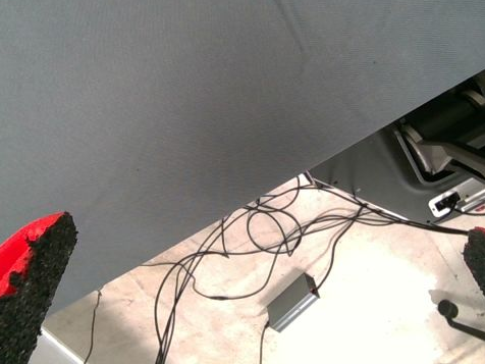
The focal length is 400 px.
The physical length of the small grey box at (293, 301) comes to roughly 0.24 m.
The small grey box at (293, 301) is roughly 0.10 m across.
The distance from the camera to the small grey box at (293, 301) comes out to 1.41 m.
